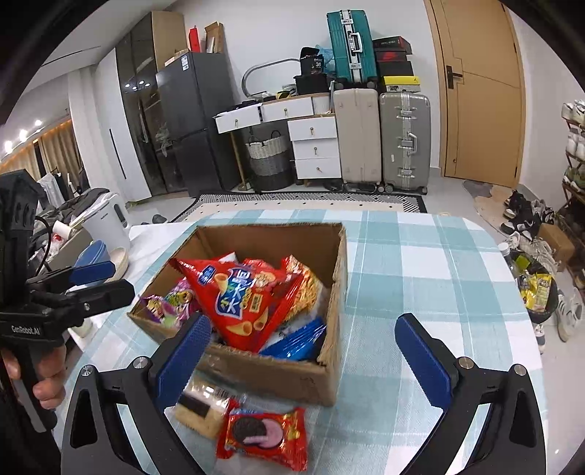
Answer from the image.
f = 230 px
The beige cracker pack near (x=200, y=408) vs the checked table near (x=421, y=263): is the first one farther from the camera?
no

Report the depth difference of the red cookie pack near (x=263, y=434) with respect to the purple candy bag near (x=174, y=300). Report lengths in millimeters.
-42

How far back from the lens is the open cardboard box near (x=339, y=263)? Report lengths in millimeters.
204

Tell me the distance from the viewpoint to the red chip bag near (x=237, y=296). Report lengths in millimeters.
170

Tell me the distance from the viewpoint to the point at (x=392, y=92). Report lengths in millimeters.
1310

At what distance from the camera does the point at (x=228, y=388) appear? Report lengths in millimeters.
226

